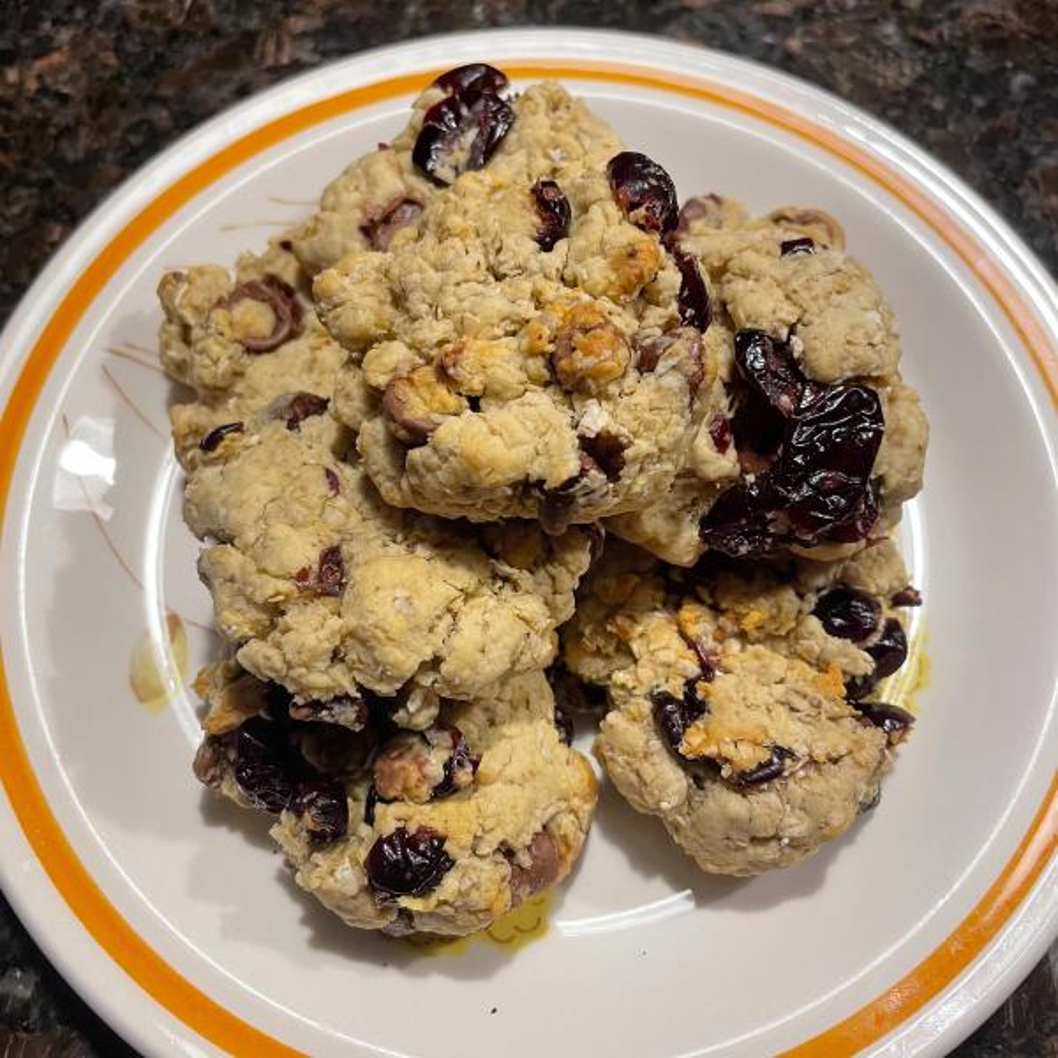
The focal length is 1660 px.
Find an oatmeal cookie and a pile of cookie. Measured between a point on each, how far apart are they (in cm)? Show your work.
Oatmeal cookie: at (528, 328), depth ≈ 26.0 cm
Pile of cookie: at (540, 517), depth ≈ 26.2 cm
Offset in the image plane ≈ 3.0 cm
Depth offset = 26.2 − 26.0 = 0.2 cm
Total distance = √(offset in the image plane² + depth offset²) = √(3.0² + 0.2²) = 3.0 cm
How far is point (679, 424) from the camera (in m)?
0.258
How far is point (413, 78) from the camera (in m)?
0.343
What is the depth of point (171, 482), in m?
0.334
